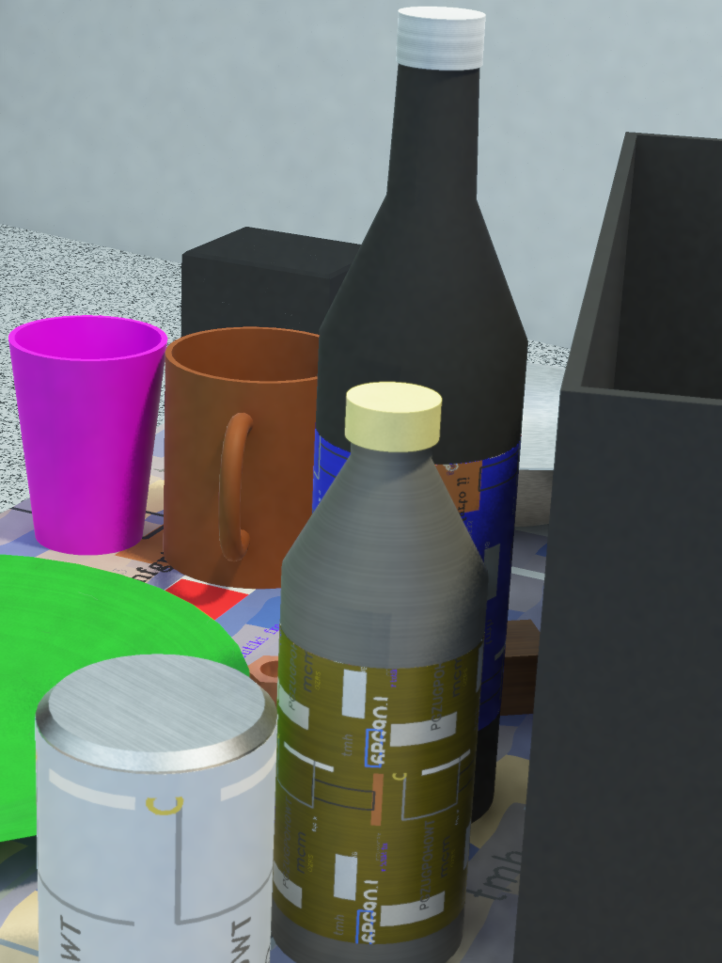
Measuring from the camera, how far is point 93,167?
3.986 meters

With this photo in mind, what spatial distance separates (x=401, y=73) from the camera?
0.695 meters

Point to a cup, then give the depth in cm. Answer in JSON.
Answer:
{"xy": [87, 427], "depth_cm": 97.3}

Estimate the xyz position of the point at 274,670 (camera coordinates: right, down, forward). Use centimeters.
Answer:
(-3.7, 8.2, 87.3)

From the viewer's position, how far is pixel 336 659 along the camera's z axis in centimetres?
63.8

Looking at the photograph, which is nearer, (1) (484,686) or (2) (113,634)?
(1) (484,686)

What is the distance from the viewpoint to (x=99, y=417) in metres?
0.971

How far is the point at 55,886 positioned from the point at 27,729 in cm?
21.3

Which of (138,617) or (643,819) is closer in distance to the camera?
(643,819)

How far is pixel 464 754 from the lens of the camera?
0.664 meters

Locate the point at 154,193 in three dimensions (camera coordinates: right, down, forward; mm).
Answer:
(-399, -557, 3919)

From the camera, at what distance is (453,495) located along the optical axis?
2.356 feet

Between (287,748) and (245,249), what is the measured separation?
1.758 m

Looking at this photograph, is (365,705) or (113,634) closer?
(365,705)

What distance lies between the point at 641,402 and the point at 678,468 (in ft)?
0.073

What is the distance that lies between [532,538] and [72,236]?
10.271 feet

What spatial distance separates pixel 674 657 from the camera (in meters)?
0.592

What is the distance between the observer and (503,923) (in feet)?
2.341
